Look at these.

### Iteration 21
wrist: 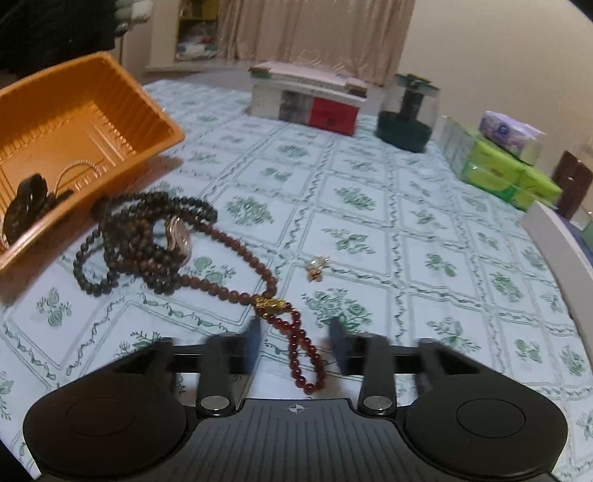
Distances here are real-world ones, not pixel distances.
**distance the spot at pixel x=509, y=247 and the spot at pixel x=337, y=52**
196.3 cm


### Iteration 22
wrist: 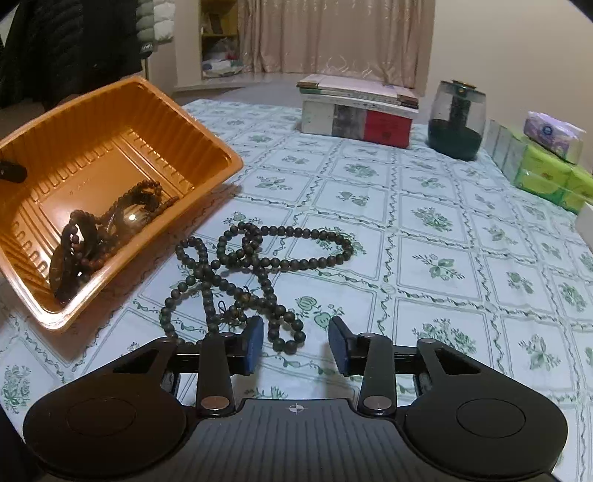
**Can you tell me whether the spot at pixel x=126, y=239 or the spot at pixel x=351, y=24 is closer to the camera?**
the spot at pixel x=126, y=239

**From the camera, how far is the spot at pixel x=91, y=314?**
17.9 cm

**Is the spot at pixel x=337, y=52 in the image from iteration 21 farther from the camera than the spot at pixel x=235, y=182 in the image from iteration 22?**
yep

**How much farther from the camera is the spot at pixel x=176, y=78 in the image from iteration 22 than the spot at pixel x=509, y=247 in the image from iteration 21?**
106.7 cm

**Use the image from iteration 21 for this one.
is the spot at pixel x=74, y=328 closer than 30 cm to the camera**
yep

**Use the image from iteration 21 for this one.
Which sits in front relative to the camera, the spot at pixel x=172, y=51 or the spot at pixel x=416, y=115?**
the spot at pixel x=416, y=115

